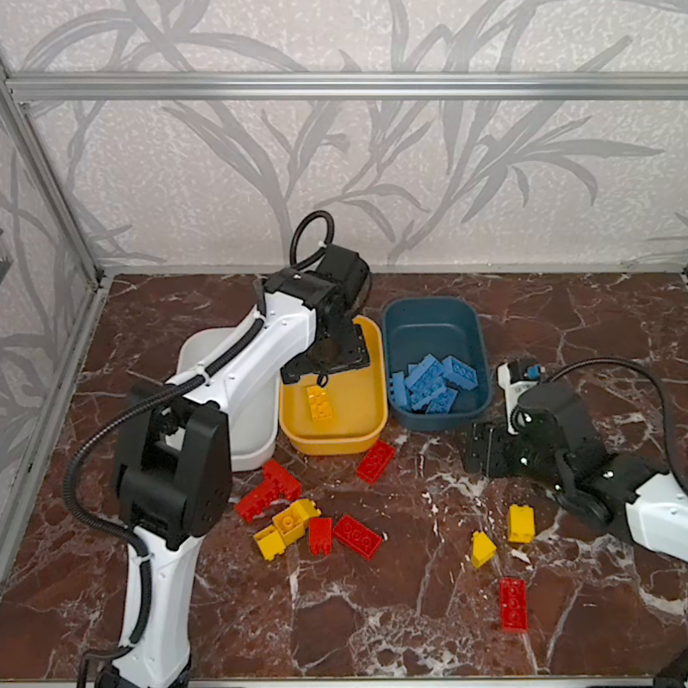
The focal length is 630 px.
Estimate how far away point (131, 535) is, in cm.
57.9
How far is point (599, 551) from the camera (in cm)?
88.5
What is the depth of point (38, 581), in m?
0.862
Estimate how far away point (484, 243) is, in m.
1.228
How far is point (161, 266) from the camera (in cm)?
126.9
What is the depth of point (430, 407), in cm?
100.9
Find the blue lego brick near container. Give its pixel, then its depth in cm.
(452, 368), 101.6 cm
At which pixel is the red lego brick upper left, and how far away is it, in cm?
(278, 484), 91.9 cm
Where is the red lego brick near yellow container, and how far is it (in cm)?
(381, 454), 96.1 cm
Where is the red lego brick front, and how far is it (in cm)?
(511, 588), 83.6 cm
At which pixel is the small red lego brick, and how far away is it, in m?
(321, 534), 0.876 m
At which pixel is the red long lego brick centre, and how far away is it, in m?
(350, 530), 0.889 m
